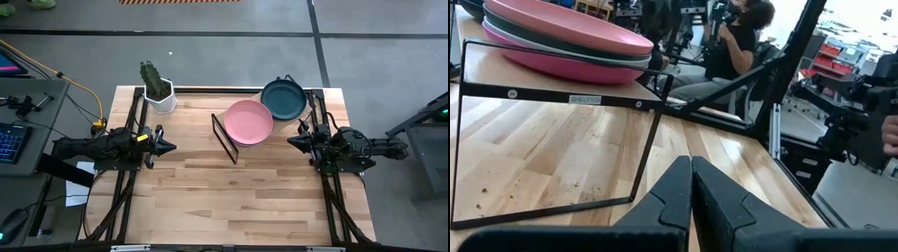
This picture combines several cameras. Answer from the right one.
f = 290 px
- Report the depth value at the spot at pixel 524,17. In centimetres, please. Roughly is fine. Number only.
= 26
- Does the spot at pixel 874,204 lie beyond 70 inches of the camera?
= Yes.
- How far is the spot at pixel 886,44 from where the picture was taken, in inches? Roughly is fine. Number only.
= 171
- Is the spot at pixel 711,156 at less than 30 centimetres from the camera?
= No.
